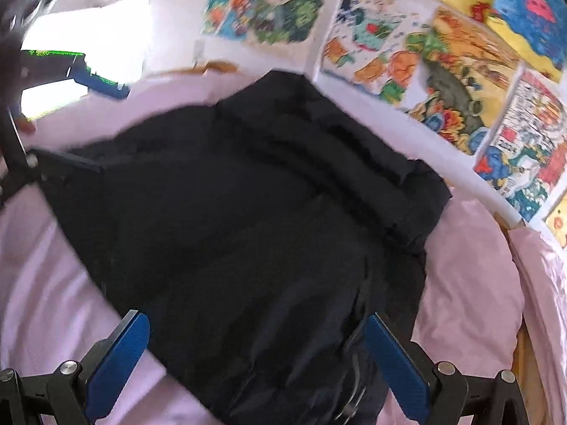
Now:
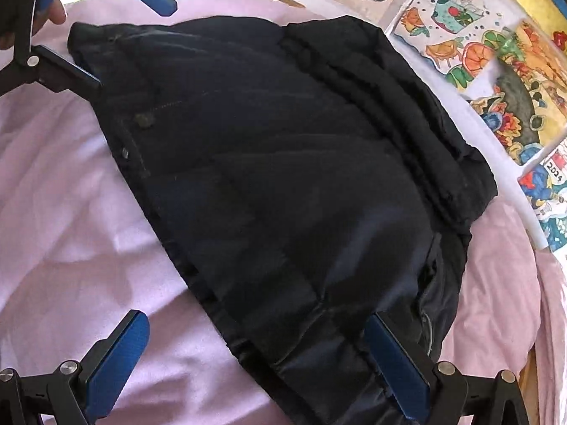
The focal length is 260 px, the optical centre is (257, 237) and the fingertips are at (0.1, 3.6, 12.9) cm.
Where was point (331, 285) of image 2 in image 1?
[259, 354]
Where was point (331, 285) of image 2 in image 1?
[259, 354]
